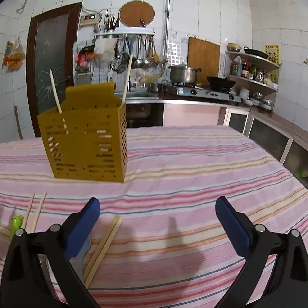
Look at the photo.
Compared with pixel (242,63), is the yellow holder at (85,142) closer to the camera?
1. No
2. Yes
2. Yes
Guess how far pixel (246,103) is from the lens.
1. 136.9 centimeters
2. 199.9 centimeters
1. 136.9 centimeters
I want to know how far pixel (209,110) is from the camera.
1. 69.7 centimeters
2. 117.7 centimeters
2. 117.7 centimeters
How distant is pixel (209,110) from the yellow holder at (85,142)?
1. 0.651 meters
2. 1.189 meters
2. 1.189 meters
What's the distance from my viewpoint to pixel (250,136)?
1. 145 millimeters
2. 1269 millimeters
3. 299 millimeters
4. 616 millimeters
2. 1269 millimeters
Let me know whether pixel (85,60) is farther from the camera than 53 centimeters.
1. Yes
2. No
1. Yes
